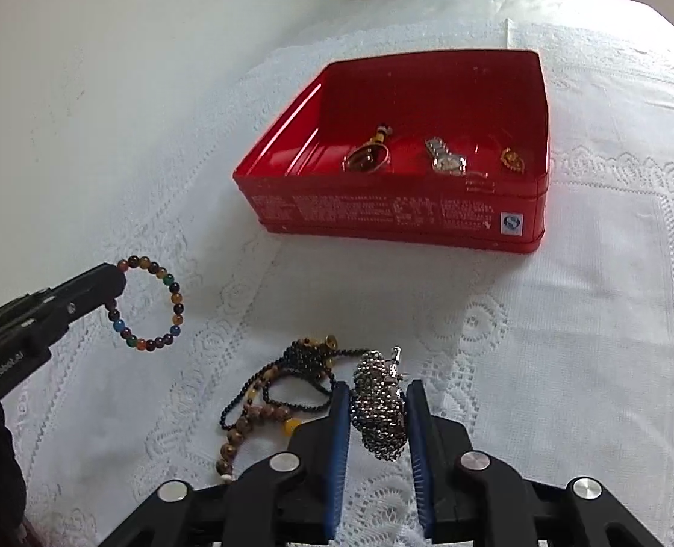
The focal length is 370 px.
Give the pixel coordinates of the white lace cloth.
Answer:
(648, 308)

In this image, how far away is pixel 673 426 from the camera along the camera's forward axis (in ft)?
0.428

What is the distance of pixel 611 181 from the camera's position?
9.65 inches

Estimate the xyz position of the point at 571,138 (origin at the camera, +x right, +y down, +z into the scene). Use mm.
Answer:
(223, -137, 290)

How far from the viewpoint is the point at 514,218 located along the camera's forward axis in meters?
0.217

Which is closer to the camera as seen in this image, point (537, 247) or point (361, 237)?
point (537, 247)

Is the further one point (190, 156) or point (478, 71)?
point (190, 156)

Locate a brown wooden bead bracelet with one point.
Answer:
(245, 428)

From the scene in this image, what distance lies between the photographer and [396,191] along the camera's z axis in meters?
0.240

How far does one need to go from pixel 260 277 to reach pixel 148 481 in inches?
7.70

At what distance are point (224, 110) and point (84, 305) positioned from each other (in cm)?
55.9

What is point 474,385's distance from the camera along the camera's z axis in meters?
0.197

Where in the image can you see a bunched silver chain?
[377, 407]

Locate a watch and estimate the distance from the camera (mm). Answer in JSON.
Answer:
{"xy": [447, 157], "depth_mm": 312}

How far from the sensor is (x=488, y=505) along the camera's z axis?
5.7 cm

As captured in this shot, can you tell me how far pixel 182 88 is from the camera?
0.654 meters

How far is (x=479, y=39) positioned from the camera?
492 millimetres

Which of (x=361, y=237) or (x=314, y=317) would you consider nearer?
(x=314, y=317)

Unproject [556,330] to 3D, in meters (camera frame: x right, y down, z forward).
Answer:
(0.134, 0.034, 0.196)

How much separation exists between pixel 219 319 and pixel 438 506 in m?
0.267

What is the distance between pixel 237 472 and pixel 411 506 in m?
0.116

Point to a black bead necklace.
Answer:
[305,368]
